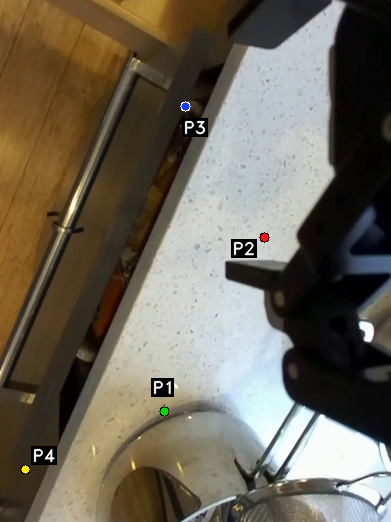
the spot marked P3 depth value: 323 mm.
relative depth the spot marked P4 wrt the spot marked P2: 53 mm.
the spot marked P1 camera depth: 356 mm.
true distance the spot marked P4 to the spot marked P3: 363 mm.
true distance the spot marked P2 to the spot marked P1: 173 mm.
